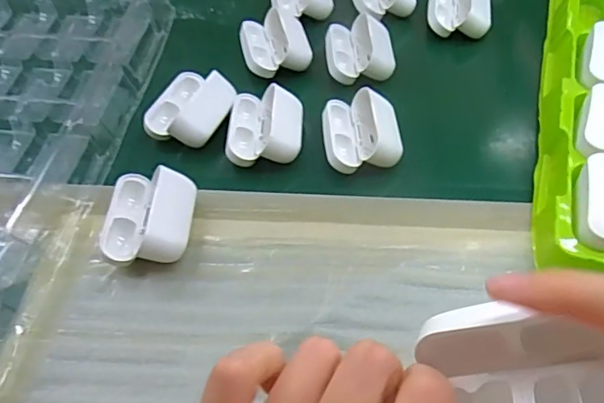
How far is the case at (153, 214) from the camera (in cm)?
33.2
